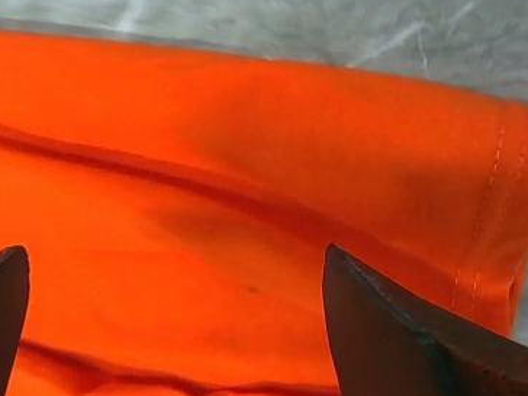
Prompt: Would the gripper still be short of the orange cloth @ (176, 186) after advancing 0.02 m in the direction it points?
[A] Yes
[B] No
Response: [A]

